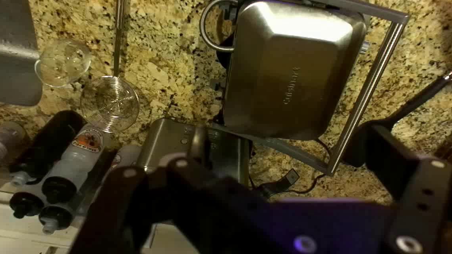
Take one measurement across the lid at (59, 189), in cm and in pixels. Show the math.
True size ~ 5.4 cm
Opposite edges: (59, 176), (59, 203)
Size in pixels = 203 - 176 = 27 px
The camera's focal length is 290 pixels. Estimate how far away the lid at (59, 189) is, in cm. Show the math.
Depth = focal length * true size / size in pixels = 290 * 5.4 / 27 = 58.0 cm
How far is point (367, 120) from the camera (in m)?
0.761
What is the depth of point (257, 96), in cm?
55.1
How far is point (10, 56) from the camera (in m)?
0.923
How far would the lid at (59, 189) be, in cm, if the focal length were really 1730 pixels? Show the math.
Depth = focal length * true size / size in pixels = 1730 * 5.4 / 27 = 346.0 cm
